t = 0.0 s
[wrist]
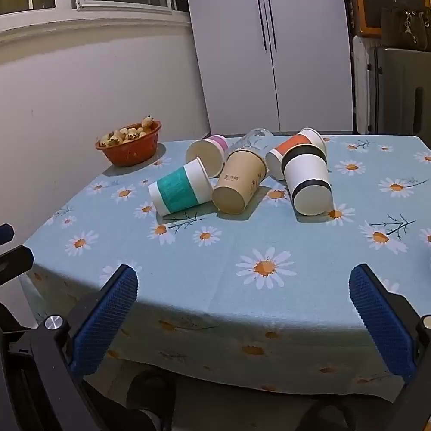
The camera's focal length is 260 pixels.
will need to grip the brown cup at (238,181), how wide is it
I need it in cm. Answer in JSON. {"estimate_cm": 5.6}
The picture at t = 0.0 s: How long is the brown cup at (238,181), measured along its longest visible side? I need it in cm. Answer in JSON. {"estimate_cm": 10.8}
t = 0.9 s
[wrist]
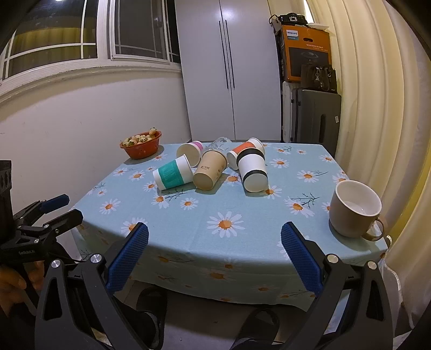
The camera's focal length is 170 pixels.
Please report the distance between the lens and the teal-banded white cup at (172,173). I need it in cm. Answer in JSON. {"estimate_cm": 37.7}
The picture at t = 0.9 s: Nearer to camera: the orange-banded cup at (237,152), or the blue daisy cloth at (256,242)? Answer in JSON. {"estimate": "blue daisy cloth"}
